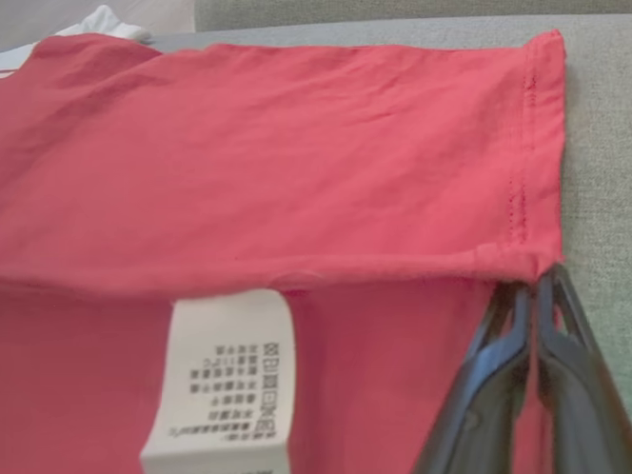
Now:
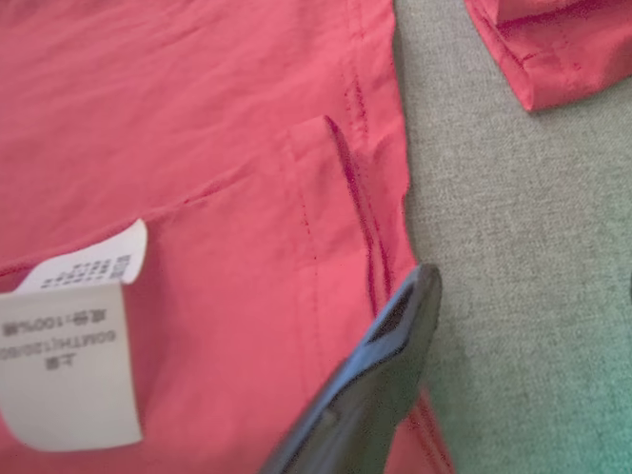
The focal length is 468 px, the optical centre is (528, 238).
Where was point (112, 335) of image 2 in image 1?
moved
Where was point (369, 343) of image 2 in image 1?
on the gripper
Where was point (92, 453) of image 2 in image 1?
out of view
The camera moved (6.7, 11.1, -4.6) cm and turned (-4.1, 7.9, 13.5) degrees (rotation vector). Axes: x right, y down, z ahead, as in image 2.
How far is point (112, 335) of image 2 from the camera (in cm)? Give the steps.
In image 1: it moved, so can't triangulate
Depth ≈ 9.1 cm
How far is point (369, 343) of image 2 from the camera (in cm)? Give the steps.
In image 1: it moves with the camera, so can't triangulate
Depth ≈ 8.2 cm
